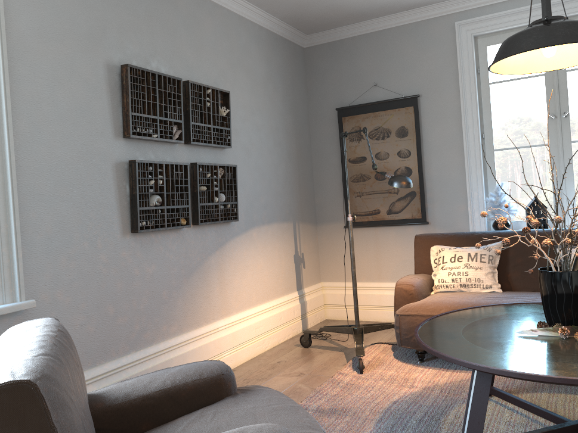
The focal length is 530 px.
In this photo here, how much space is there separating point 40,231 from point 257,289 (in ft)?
6.43

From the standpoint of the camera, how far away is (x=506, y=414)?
2.61 meters

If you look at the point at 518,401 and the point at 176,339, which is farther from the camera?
the point at 176,339

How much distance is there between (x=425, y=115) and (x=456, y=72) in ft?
1.42

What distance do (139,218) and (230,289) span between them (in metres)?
1.08

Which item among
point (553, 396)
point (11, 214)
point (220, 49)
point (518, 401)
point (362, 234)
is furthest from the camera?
point (362, 234)

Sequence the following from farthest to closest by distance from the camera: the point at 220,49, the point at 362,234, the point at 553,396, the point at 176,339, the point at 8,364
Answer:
the point at 362,234, the point at 220,49, the point at 176,339, the point at 553,396, the point at 8,364

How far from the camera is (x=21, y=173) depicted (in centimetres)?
244

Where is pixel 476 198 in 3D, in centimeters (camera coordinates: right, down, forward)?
(157, -15, 444)

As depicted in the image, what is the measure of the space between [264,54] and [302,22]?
20.5 inches

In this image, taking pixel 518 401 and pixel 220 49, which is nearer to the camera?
pixel 518 401

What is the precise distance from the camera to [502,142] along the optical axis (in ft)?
14.4

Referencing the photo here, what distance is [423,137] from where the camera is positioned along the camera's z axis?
4.63m

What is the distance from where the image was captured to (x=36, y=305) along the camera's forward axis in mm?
2473

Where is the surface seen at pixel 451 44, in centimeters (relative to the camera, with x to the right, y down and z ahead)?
(138, -146, 448)

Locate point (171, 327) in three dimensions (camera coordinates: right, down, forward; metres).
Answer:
(-0.73, 0.69, 3.27)

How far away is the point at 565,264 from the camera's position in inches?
90.3

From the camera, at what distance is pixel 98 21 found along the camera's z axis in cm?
289

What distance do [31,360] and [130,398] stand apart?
623mm

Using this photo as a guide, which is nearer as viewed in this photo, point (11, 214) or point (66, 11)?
point (11, 214)

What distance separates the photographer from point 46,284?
2.52 meters

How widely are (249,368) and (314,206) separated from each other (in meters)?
1.92

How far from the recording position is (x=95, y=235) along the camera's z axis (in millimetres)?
2793
